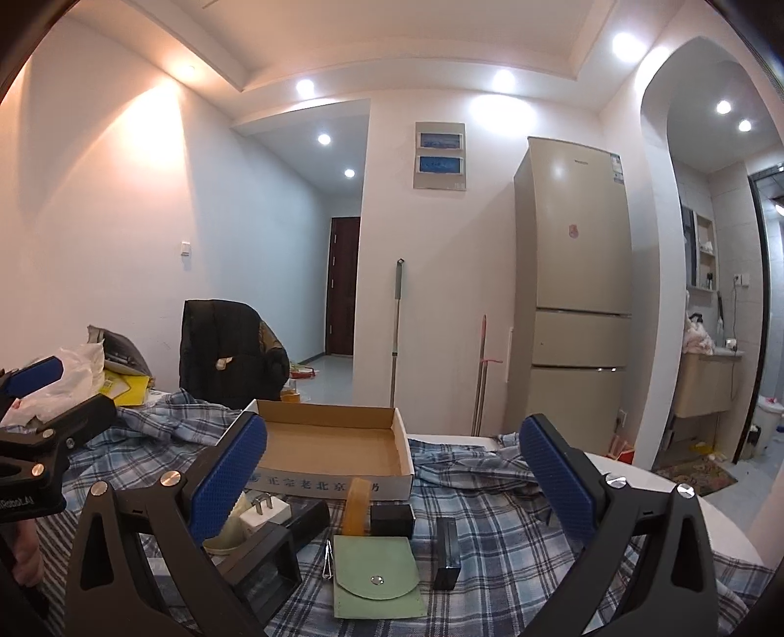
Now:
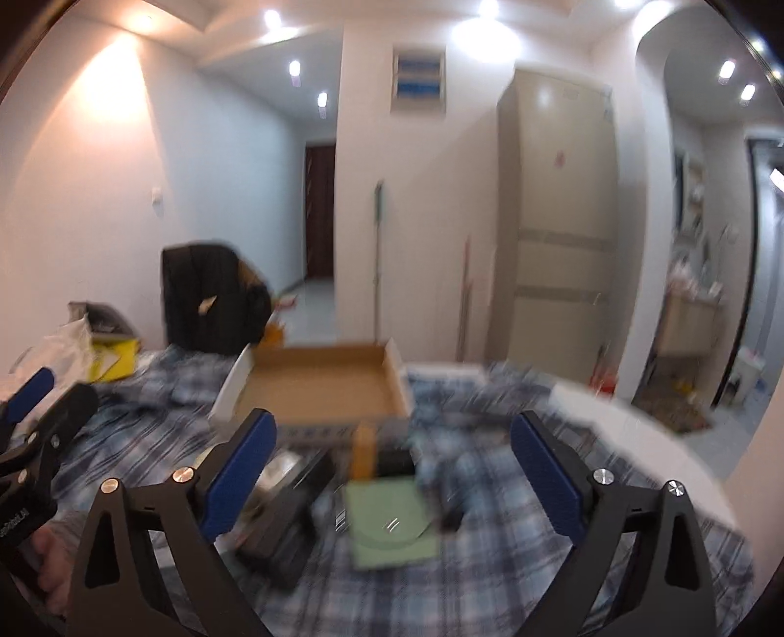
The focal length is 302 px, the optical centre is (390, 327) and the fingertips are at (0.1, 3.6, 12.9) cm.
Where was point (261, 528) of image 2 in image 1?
[235, 556]
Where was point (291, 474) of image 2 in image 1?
[281, 515]
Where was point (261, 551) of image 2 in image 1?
[229, 578]
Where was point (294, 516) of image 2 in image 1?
[274, 550]
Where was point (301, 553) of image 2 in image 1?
[280, 593]
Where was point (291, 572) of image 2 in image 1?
[263, 608]
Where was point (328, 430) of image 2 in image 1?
[325, 484]
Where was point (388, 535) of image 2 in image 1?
[373, 589]
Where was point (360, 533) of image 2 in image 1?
[344, 584]
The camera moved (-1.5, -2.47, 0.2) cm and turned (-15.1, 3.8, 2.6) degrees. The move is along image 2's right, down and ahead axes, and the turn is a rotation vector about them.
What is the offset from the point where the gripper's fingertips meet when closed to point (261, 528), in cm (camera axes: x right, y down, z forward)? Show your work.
Same point in image 1: (235, 556)
Lens distortion: too large to triangulate
Depth ~ 15.2 cm
Right of the camera ~ -8.5 cm
Down from the camera ~ 13.2 cm
From the fingertips = (right, down, depth) - fingertips = (-8.5, 13.2, 15.2) - (0.1, 3.6, 12.9) = (-8.6, 9.6, 2.3) cm
Between the fingers? no
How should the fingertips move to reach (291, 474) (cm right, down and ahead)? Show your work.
Same point in image 1: (281, 515)
Lens distortion: too large to triangulate
Depth ~ 23.8 cm
Right of the camera ~ -8.9 cm
Down from the camera ~ 13.2 cm
From the fingertips = (right, down, depth) - fingertips = (-8.9, 13.2, 23.8) - (0.1, 3.6, 12.9) = (-9.0, 9.6, 10.9) cm
Between the fingers? no
